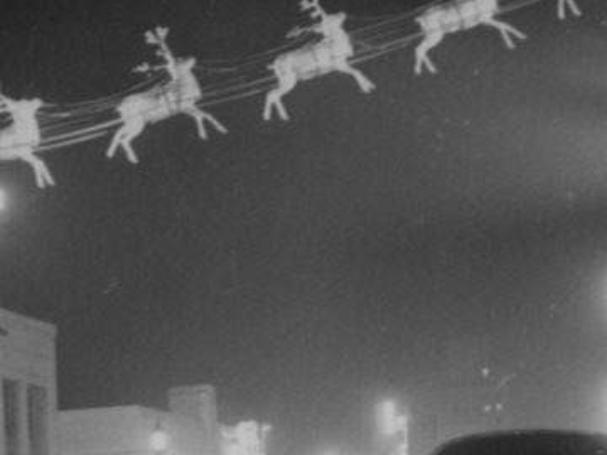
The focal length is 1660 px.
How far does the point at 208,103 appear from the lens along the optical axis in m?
25.1

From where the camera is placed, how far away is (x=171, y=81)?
25022 mm

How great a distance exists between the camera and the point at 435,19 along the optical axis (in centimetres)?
2078

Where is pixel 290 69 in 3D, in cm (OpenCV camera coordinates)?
(-17, -210, 2223)

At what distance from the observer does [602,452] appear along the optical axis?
12837 millimetres

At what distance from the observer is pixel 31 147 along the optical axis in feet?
98.9

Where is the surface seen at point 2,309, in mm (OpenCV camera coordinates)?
(-14414, 3913, 79174)

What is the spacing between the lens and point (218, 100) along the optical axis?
2494cm

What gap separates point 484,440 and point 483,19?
829 cm

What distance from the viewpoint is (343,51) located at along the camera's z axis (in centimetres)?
2165

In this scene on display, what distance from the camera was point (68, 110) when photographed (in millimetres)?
28805

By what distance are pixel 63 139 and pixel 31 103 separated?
109 cm

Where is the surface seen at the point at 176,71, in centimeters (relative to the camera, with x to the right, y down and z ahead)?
(-189, -231, 2468)

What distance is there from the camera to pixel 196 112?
24742 millimetres
